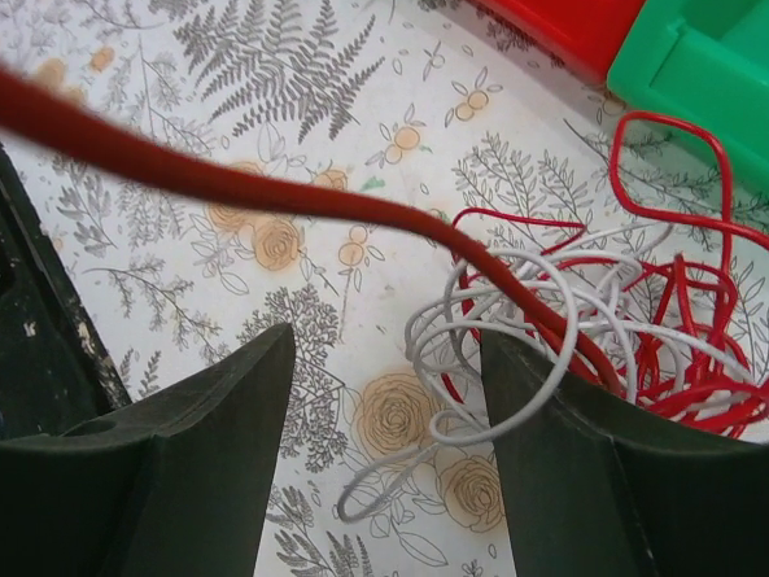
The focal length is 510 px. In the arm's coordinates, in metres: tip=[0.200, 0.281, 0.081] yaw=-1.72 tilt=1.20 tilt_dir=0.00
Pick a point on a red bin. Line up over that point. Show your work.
Red bin: at (576, 3)
Spot straight below the gripper: (446, 361)
Error right in the image ≈ 0.064 m
Error up in the image ≈ 0.119 m
Image right, in the arm's axes = (cos(yaw), sin(yaw)) = (cos(-1.72), sin(-1.72)) = (-0.149, -0.989)
Image up, in the arm's axes = (-sin(yaw), cos(yaw)) = (0.989, -0.149)
Move = error right * image right + error up * image up = 0.064 * (-0.149, -0.989) + 0.119 * (0.989, -0.149) = (0.108, -0.081) m
Goal = tip + move = (0.200, 0.281) + (0.108, -0.081) = (0.308, 0.200) m
Length of the move = sqrt(0.108^2 + (-0.081)^2) = 0.135 m
Lined up before the move (within 0.02 m)? 0.135 >= 0.02, so no
